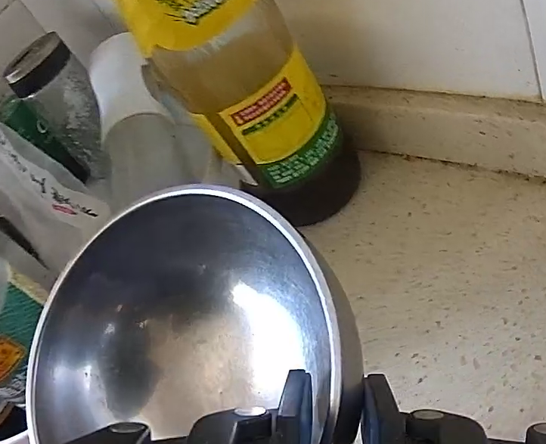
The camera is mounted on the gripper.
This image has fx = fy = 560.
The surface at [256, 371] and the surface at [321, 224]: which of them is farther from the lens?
the surface at [321, 224]
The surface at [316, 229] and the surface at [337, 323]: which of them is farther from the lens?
the surface at [316, 229]
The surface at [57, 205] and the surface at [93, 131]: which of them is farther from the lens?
the surface at [93, 131]
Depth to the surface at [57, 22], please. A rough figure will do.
46 cm
